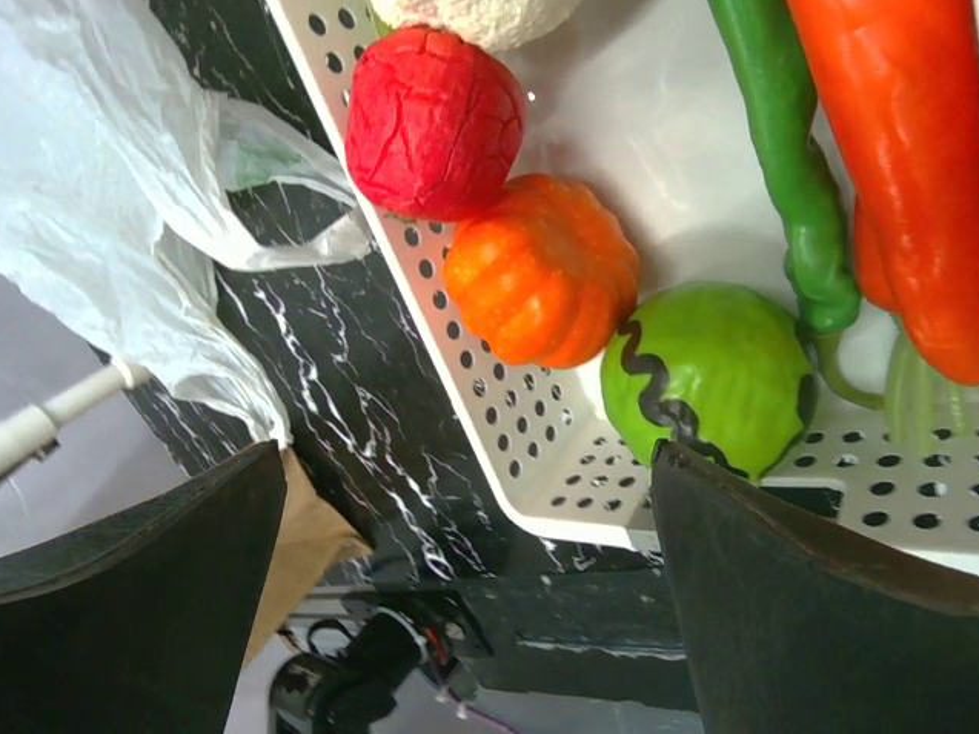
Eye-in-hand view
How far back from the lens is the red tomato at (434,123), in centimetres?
The depth is 21.9 centimetres.
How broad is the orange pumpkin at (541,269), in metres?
0.077 metres or so.
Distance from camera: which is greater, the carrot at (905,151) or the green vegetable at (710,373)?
The green vegetable, by depth.
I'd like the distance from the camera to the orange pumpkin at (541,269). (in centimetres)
Depth: 25.0 centimetres.
